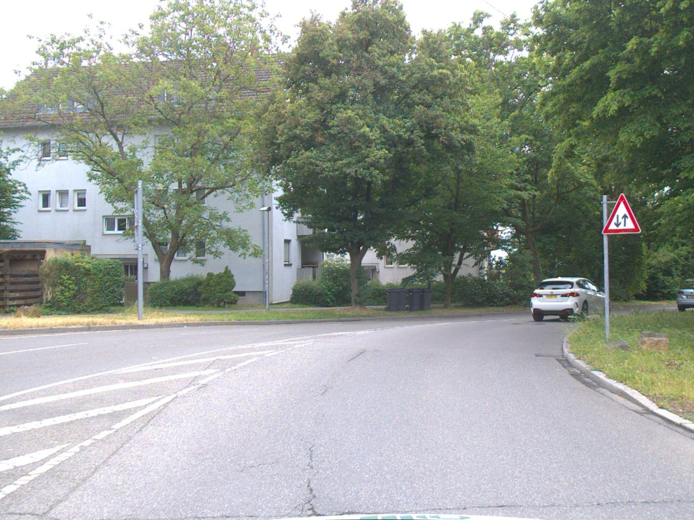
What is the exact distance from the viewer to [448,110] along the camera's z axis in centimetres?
2494

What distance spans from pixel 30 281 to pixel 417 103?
1634 centimetres

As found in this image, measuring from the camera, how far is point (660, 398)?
798 centimetres

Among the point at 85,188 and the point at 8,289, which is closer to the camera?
the point at 8,289

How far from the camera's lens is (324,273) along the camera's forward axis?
37.9 metres

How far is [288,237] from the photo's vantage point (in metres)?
40.0

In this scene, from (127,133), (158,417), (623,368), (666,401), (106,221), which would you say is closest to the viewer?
(158,417)

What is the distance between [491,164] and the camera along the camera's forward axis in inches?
1157

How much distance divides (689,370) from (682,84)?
9232mm

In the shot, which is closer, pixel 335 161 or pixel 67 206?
pixel 335 161

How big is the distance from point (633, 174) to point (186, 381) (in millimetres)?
10679

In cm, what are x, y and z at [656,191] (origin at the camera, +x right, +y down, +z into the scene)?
(638, -135, 1416)

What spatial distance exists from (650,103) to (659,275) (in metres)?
35.3

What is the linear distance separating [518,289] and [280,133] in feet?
52.9

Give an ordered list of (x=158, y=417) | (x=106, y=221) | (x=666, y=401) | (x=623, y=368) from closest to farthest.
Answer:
(x=158, y=417)
(x=666, y=401)
(x=623, y=368)
(x=106, y=221)

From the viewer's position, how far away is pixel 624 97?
13.6 m

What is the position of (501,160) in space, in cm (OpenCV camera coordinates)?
(689, -424, 3104)

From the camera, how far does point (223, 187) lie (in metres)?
32.0

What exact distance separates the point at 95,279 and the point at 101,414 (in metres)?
21.1

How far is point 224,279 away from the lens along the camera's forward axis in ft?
109

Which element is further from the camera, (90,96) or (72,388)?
(90,96)

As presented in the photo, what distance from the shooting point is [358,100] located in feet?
79.1

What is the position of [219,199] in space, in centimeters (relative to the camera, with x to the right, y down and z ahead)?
(-697, -318, 3858)
